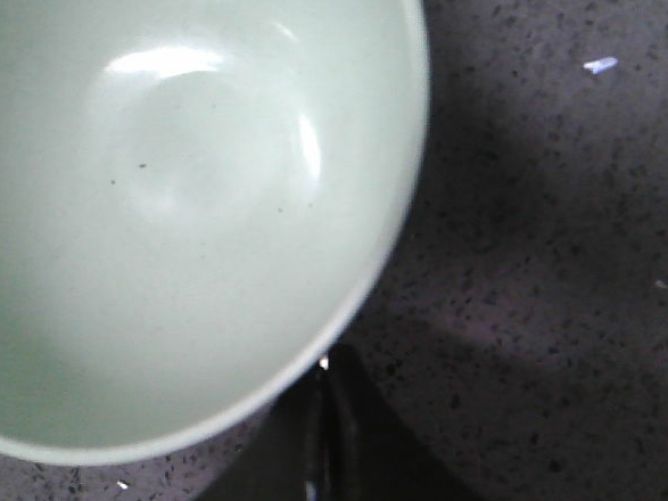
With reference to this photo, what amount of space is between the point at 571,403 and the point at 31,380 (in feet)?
0.398

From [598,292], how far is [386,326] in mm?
52

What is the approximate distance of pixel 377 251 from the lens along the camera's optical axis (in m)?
0.092

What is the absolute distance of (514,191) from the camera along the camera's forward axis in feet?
0.471

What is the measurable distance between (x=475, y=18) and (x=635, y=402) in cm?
10.3

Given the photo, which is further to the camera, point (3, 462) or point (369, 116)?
point (3, 462)

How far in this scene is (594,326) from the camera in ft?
0.452

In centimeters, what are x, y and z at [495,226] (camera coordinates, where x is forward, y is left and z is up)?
(14.4, -4.1, 0.6)

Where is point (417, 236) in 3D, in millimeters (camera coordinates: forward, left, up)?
(147, -22, 4)

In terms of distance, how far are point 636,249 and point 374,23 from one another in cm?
8.3

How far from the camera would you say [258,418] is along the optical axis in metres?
0.151

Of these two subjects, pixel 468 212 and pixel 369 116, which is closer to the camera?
pixel 369 116

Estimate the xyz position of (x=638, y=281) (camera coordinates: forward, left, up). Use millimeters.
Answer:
(137, -73, -7)

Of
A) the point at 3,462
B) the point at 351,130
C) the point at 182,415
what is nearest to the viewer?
the point at 182,415

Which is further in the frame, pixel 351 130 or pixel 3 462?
pixel 3 462

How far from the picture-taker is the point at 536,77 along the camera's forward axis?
14.5 cm

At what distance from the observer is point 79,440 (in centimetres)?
10.0

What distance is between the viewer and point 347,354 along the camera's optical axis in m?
0.110

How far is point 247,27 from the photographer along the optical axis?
5.51 inches

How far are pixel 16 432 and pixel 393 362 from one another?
3.36 inches

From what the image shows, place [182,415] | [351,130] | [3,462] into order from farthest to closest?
[3,462]
[351,130]
[182,415]

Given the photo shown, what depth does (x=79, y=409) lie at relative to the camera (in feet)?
0.358

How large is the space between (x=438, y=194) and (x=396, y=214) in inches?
2.27
